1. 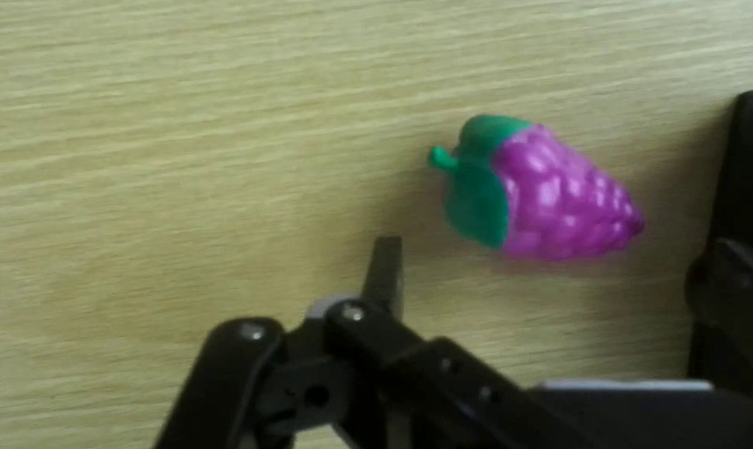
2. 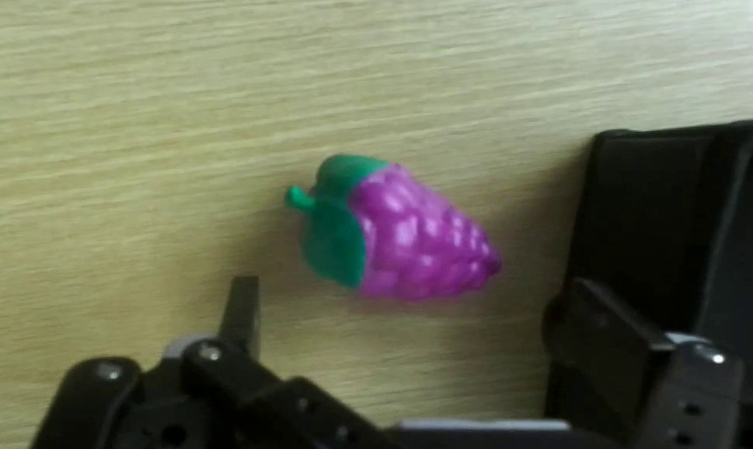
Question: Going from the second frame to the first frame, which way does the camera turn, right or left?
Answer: left

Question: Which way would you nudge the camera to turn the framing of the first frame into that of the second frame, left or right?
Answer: right

